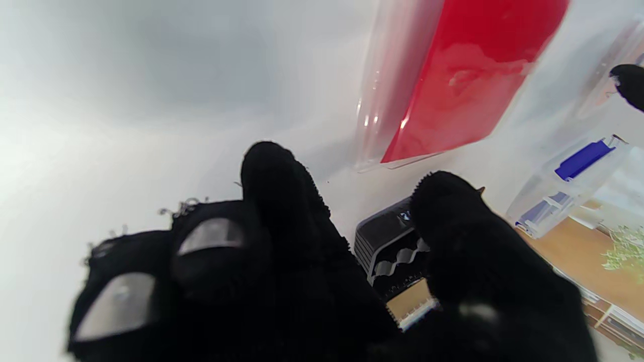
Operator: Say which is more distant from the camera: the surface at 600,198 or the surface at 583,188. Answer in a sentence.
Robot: The surface at 600,198 is deeper.
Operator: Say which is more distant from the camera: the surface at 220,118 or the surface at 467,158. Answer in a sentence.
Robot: The surface at 467,158 is deeper.
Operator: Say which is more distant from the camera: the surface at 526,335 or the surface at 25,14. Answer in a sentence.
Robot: The surface at 25,14 is deeper.
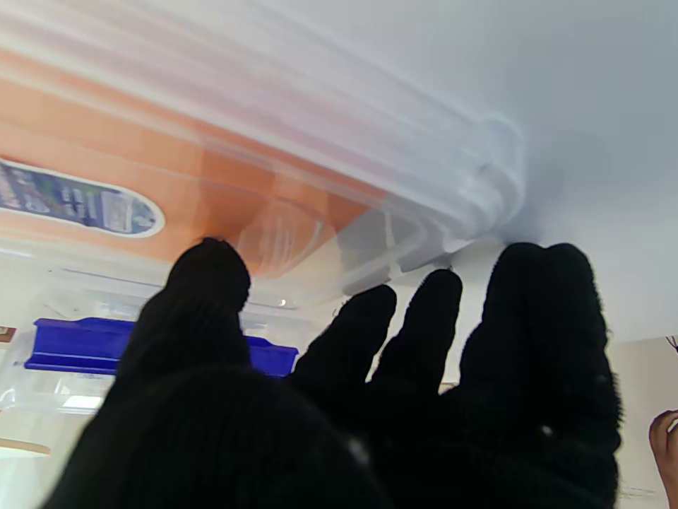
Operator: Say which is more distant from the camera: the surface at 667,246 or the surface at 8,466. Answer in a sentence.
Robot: The surface at 8,466 is deeper.
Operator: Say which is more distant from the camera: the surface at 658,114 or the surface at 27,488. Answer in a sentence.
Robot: The surface at 27,488 is deeper.
